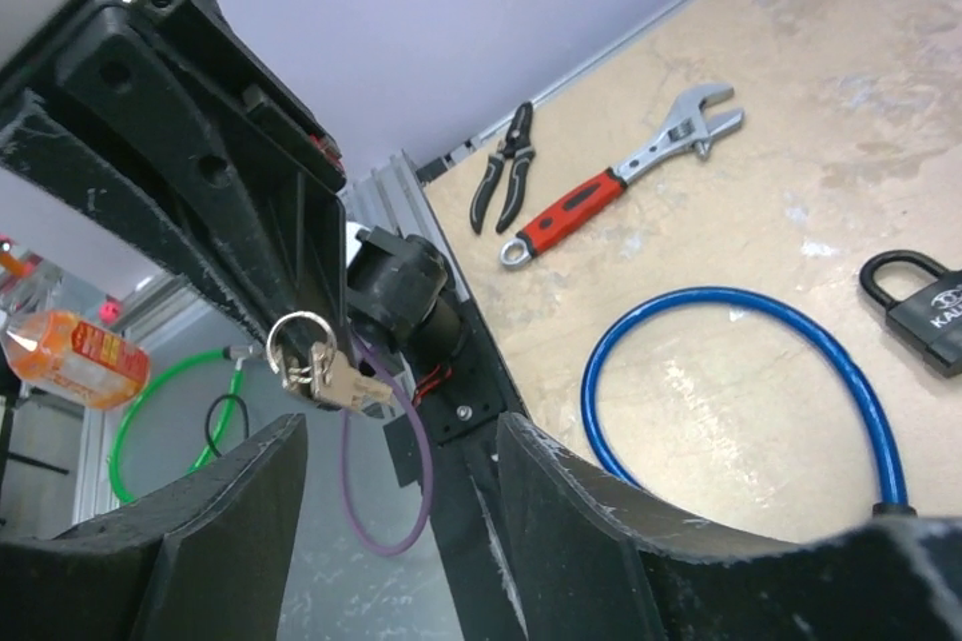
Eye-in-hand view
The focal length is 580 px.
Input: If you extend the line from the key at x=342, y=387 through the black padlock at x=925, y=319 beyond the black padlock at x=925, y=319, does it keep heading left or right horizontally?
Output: Right
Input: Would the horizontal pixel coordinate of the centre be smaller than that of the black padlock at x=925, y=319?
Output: Yes
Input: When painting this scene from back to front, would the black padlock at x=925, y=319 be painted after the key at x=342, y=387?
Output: No
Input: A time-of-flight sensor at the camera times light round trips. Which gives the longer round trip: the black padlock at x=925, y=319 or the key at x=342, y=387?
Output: The black padlock
